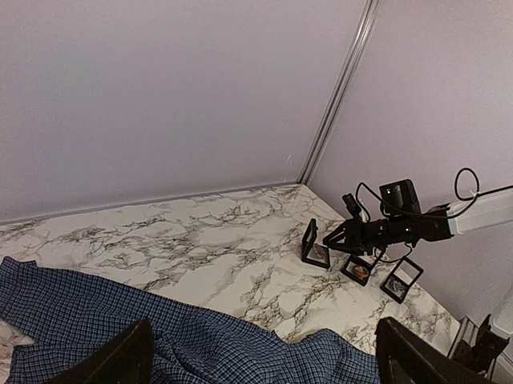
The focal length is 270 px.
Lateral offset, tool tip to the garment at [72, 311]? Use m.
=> Lining my fingers up with the garment takes a sideways move of 0.294 meters to the left.
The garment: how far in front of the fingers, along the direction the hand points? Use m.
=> Counting only the direction the gripper points, the garment is ahead of the jaw tips by 0.155 meters.
